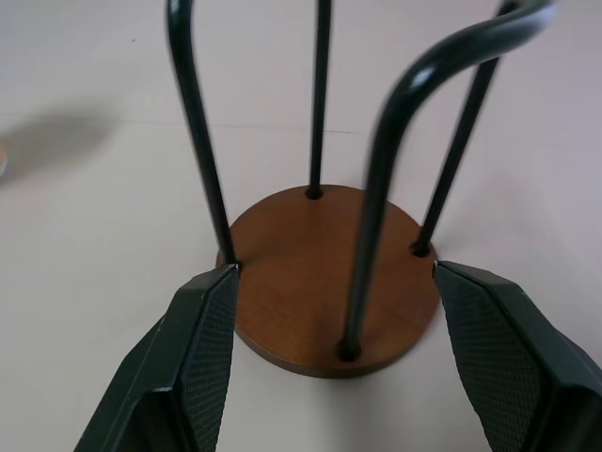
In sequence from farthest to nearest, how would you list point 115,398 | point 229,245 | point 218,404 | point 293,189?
point 293,189 → point 229,245 → point 218,404 → point 115,398

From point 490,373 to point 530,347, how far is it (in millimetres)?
14

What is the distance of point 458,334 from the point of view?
89 mm

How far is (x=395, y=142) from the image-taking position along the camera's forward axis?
79mm

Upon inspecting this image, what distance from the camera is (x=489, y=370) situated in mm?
74

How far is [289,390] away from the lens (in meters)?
0.143

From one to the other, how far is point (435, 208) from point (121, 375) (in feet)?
0.445

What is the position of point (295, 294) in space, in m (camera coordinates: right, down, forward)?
(0.000, 0.030, 0.164)

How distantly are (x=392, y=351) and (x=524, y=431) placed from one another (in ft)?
0.272

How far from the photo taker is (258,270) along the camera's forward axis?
0.173 m

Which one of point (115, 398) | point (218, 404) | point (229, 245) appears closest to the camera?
point (115, 398)

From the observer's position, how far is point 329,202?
20.2 centimetres

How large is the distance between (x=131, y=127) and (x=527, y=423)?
0.886ft

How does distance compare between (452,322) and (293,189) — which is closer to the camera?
(452,322)

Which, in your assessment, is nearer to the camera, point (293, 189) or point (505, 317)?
point (505, 317)

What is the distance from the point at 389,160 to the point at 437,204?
0.086 meters

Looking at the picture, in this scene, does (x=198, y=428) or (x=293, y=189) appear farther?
(x=293, y=189)

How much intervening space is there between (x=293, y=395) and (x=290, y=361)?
0.013 meters

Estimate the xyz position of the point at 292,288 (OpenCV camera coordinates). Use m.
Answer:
(-0.002, 0.028, 0.166)

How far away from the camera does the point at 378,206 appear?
9.0 cm

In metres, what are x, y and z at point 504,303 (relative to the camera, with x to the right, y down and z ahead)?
(0.040, 0.015, 0.072)

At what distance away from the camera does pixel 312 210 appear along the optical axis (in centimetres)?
19.8

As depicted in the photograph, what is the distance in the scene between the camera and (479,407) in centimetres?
7.8
